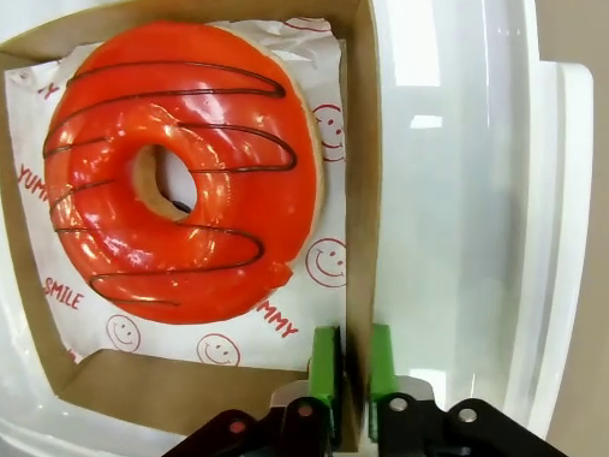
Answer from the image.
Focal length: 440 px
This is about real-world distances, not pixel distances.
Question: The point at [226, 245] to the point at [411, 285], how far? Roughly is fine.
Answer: 3 in

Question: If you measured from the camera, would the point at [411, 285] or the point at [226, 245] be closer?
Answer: the point at [226, 245]

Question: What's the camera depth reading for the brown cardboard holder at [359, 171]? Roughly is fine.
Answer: 5 in

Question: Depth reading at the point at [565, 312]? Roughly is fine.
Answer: 4 in

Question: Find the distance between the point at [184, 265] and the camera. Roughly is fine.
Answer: 5 in

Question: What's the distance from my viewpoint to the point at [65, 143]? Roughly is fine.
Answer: 5 in

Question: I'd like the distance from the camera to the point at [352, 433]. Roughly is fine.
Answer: 5 in

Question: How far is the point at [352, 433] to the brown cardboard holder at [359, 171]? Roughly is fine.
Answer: 3 in

